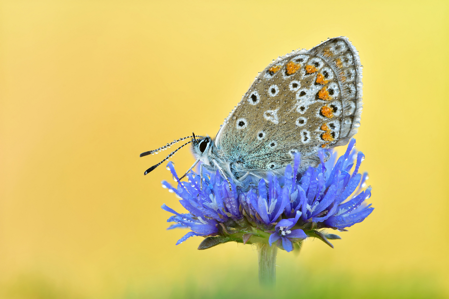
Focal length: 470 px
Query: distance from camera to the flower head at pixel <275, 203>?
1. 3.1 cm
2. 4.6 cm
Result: 2. 4.6 cm
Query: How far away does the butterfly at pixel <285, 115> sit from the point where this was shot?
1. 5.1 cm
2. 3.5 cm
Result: 1. 5.1 cm
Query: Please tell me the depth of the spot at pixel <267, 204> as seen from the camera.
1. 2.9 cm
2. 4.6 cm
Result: 2. 4.6 cm
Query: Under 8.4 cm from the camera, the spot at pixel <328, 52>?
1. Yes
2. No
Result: 1. Yes
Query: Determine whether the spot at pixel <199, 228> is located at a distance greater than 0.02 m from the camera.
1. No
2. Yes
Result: 2. Yes
